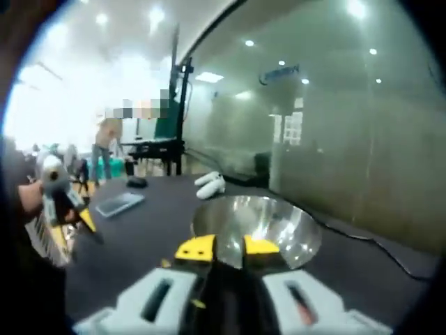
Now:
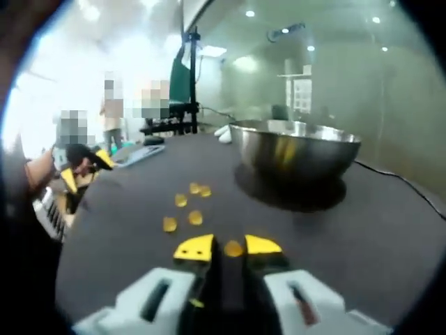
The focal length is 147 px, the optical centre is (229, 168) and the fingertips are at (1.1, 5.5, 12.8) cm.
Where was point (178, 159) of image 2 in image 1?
[160, 208]
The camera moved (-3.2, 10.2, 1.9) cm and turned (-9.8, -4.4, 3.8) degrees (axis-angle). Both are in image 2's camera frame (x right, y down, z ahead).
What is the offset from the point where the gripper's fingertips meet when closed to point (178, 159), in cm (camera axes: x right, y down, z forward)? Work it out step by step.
Match in image 1: (160, 208)
Lens distortion: too large to triangulate
Depth by eye ~ 33.9 cm
Right of the camera ~ -12.5 cm
Down from the camera ~ -2.3 cm
From the fingertips = (right, down, depth) - fingertips = (-12.5, -2.3, 33.9) - (1.1, 5.5, 12.8) = (-13.6, -7.8, 21.1) cm
Between the fingers? no
